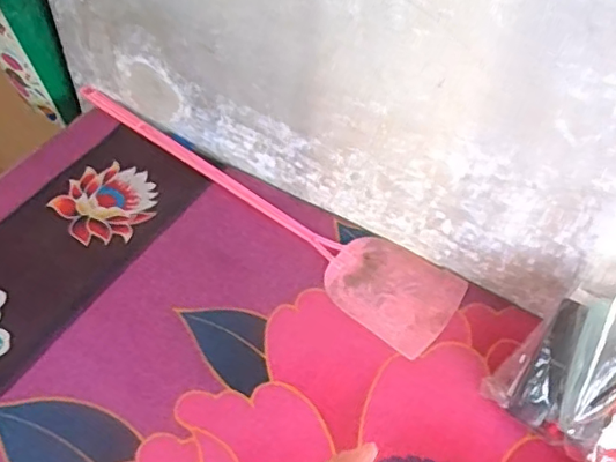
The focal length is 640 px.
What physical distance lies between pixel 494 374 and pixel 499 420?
0.06 meters

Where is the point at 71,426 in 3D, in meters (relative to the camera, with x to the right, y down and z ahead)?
(-0.269, 0.222, 0.726)

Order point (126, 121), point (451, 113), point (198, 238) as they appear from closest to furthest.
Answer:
point (451, 113)
point (198, 238)
point (126, 121)

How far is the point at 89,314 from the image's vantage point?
81.7cm

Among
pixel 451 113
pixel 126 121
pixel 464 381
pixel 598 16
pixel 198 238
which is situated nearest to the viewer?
pixel 598 16

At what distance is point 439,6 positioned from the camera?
631 millimetres

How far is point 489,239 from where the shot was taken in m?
0.80

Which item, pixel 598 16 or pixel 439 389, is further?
pixel 439 389

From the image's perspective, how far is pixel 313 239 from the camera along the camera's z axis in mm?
902

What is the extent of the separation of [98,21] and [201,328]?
482mm

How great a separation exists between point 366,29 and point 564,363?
42.5cm

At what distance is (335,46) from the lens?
2.395 feet

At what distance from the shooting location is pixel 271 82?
2.676 ft

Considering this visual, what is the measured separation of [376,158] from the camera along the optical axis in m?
0.82

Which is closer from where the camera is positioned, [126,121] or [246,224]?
[246,224]

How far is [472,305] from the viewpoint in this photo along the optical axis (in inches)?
33.39

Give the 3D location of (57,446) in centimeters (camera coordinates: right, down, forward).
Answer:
(-27.9, 24.0, 71.2)

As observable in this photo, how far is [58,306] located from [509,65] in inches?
23.79

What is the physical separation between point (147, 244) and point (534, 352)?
0.52 m

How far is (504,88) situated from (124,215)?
55.0cm

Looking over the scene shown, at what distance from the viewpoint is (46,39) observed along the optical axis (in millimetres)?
1029

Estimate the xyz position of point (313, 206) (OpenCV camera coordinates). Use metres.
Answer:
(0.008, -0.037, 0.948)

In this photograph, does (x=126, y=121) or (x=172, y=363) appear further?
(x=126, y=121)
